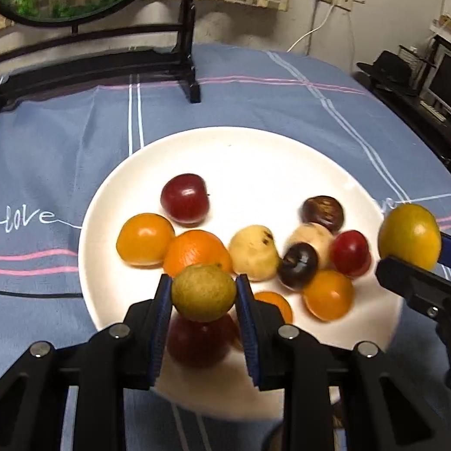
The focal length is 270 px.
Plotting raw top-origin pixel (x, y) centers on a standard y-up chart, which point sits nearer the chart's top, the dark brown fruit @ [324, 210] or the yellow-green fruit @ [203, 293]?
The yellow-green fruit.
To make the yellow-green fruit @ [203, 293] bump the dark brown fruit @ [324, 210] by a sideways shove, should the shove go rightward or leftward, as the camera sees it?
Rightward.
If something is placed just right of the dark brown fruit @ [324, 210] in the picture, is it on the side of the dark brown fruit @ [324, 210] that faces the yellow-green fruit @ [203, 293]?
No.
